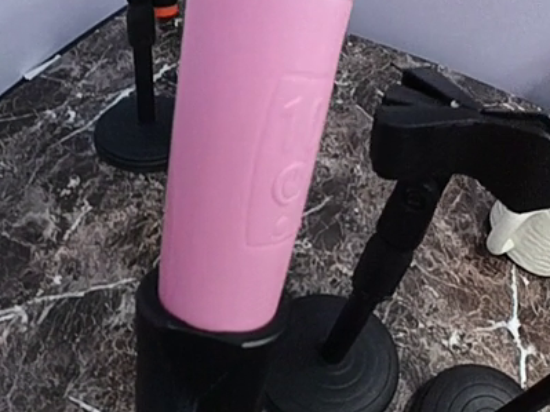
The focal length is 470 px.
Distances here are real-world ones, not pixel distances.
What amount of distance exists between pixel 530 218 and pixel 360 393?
225 mm

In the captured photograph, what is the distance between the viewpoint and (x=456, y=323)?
0.368m

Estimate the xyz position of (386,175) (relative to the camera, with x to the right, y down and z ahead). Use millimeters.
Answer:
(41, -11, 171)

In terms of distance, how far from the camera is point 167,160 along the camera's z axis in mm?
432

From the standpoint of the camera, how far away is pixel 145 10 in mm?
362

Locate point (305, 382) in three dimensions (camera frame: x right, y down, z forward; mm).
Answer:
(22, 116, 300)

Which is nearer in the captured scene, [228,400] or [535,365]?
[228,400]

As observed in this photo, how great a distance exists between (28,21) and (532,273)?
647 millimetres

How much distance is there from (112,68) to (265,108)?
521 mm

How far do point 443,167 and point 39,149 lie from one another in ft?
1.331

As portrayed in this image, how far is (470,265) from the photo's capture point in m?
0.412

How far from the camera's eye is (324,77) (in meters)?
0.093

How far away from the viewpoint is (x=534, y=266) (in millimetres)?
406

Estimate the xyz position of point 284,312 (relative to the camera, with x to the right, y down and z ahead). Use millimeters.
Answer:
(3, 28, 125)

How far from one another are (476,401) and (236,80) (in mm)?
310

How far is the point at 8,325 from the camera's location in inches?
12.13

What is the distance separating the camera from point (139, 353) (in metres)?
0.119

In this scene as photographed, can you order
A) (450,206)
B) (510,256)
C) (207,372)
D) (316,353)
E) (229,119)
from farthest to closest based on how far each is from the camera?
(450,206)
(510,256)
(316,353)
(207,372)
(229,119)

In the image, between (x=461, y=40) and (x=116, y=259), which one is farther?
(x=461, y=40)

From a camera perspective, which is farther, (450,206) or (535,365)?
(450,206)

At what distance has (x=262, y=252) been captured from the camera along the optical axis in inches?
4.17

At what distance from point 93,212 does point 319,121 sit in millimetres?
339

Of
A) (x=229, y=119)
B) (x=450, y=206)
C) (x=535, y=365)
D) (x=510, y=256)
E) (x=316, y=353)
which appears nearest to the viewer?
(x=229, y=119)
